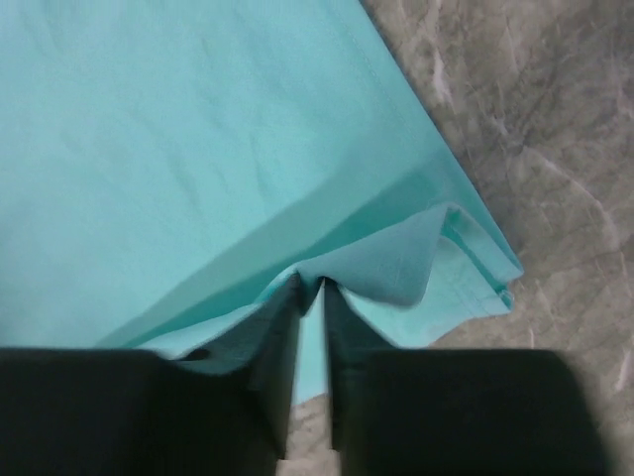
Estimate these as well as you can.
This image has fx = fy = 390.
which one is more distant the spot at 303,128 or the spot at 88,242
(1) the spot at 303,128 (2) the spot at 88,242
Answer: 2
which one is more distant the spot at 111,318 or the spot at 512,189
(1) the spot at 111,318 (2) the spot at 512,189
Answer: 1
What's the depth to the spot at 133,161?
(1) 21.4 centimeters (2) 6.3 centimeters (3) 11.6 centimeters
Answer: 1
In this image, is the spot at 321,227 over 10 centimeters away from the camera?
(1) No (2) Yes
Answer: 2
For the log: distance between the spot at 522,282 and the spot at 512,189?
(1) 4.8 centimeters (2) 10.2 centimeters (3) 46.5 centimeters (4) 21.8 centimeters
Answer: 1
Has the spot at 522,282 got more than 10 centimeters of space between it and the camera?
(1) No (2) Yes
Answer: 2
